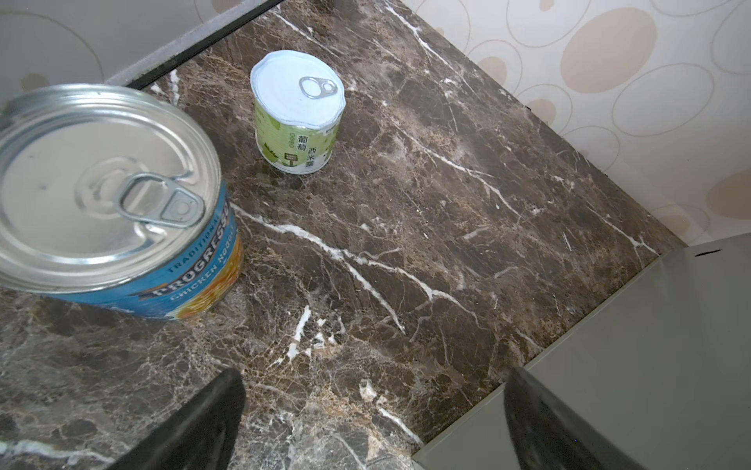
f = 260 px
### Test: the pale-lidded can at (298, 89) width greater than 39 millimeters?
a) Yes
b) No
a

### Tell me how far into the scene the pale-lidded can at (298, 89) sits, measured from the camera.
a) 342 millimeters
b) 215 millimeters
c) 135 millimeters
b

